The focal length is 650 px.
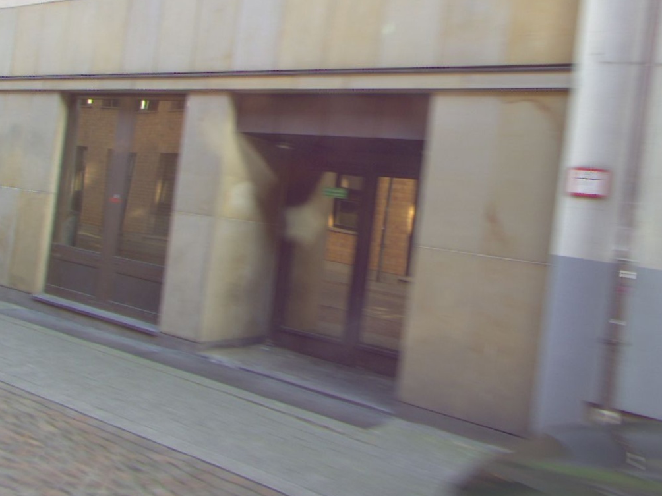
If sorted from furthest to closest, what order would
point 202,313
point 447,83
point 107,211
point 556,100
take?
point 107,211 > point 202,313 > point 447,83 > point 556,100

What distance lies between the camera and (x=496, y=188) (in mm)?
5071

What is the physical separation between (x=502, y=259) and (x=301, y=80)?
260 centimetres

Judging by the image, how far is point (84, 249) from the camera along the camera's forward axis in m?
8.96

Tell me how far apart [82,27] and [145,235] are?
2667mm

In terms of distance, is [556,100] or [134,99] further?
[134,99]

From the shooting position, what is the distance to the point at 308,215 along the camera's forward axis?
319 inches

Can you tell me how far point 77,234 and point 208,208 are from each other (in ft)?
9.61

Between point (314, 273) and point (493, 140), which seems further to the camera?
point (314, 273)

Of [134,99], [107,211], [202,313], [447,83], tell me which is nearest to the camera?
[447,83]

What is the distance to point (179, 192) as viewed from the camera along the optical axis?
23.6 feet

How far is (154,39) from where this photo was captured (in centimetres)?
757

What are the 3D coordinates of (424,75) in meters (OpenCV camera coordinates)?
(0.80, -1.41, 5.45)

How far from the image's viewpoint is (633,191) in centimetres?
434

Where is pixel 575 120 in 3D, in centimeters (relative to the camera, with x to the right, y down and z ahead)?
(182, -91, 469)

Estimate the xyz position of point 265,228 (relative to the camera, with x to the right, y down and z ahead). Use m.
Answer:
(-0.75, -0.22, 7.55)

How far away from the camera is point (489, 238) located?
5.09 metres

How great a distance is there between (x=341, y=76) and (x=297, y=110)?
70 centimetres

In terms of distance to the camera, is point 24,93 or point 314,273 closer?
point 314,273

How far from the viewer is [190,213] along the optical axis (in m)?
7.12

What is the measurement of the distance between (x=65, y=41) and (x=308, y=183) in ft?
12.0

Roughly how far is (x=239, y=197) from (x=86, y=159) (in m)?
2.88

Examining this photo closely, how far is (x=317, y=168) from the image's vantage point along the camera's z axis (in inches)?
296
